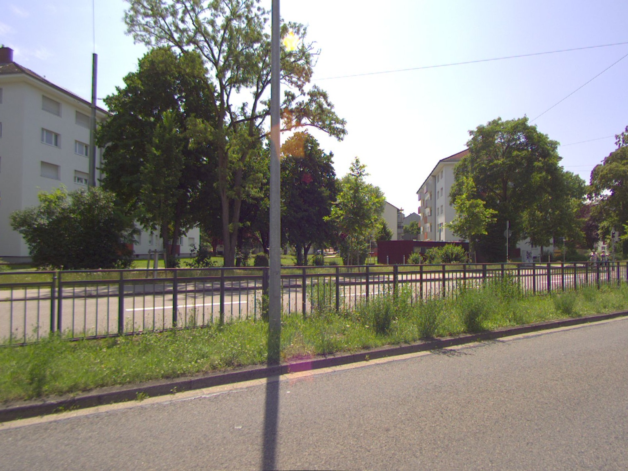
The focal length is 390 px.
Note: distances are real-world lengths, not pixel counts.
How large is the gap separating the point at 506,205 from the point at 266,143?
3850 centimetres

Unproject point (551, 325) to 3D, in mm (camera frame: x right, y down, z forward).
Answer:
(4259, 1542, 6974)

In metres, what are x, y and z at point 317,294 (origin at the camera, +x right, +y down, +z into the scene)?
(0.06, 1.04, 7.05)

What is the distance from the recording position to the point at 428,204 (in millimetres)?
69031

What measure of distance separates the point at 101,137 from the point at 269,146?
19.8 metres

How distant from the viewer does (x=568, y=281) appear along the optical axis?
37.8 ft

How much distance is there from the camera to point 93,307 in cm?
849

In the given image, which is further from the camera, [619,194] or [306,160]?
[619,194]

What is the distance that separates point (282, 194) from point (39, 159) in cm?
2170

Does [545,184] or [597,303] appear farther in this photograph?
[545,184]

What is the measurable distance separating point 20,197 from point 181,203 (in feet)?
49.9

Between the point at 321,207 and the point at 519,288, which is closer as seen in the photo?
the point at 519,288

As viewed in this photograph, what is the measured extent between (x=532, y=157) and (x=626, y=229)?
1625 centimetres

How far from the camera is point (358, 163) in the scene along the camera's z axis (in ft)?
69.9

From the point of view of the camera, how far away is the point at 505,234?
35.1 m

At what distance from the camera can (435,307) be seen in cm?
586

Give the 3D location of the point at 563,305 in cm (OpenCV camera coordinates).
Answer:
(518, 139, 808)

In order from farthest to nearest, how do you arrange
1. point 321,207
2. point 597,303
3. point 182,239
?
point 182,239, point 321,207, point 597,303

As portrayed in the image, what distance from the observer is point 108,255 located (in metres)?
18.0

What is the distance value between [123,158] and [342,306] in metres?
20.3

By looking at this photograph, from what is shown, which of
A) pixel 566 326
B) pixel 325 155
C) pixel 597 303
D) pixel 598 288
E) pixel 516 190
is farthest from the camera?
pixel 516 190

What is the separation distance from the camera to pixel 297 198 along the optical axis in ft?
88.1

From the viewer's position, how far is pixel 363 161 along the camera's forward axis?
21.0m
